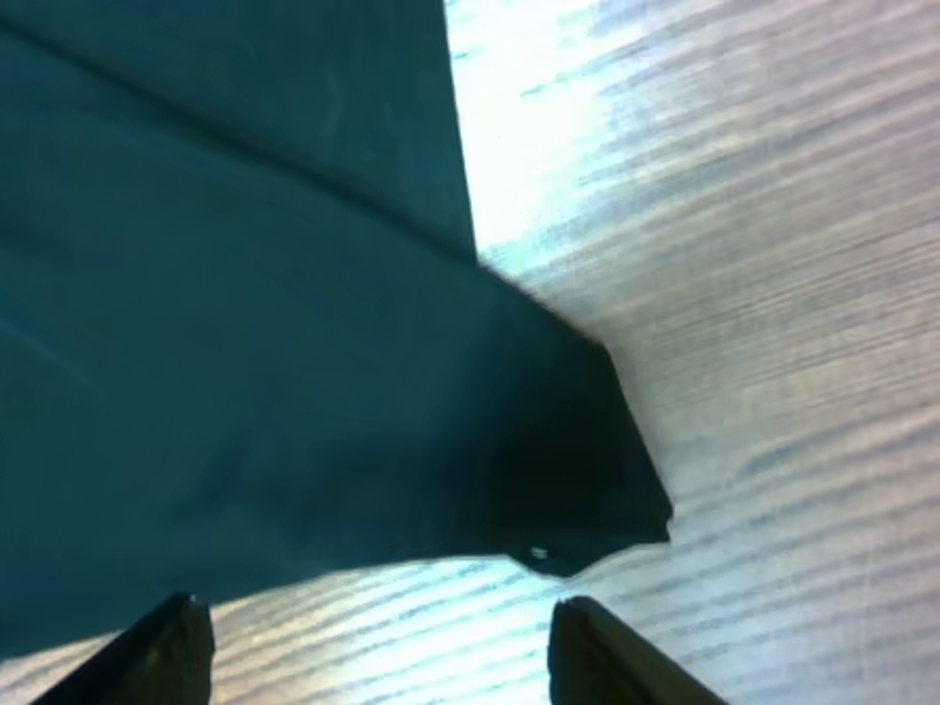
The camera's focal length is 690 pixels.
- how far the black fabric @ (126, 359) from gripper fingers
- 197 mm
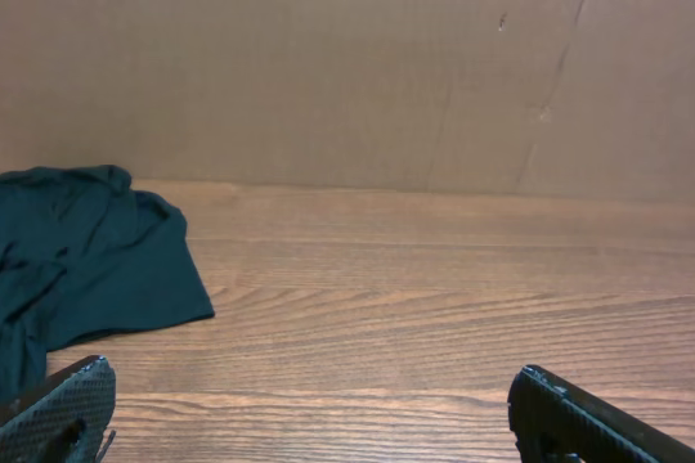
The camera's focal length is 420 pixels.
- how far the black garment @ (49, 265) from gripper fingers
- 370 mm
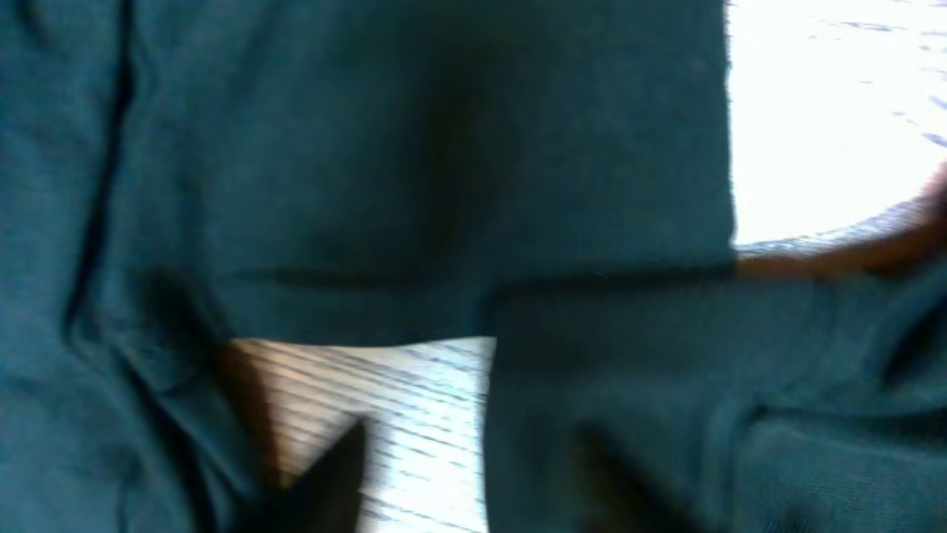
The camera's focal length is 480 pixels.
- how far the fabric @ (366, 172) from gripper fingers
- 63 mm
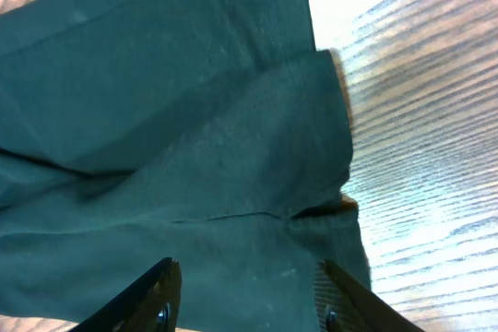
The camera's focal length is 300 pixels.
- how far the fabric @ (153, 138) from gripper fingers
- 134 mm
